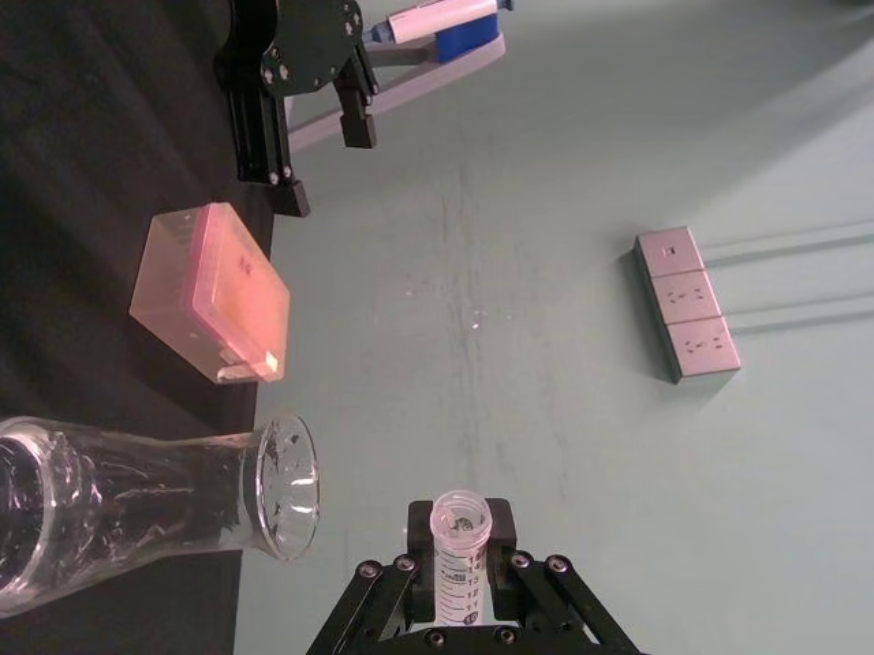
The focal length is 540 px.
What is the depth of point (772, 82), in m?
1.00
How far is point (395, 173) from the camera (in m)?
1.02
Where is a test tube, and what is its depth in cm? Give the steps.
Position in the image: (459, 515)
Edge pixels: (434, 558), (485, 558)
Span in pixels = 485 - 434 = 51 px
True span ≈ 1.4 cm
Depth = focal length * true span / span in pixels = 540 * 1.4 / 51 = 14.8 cm
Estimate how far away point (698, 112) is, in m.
1.00
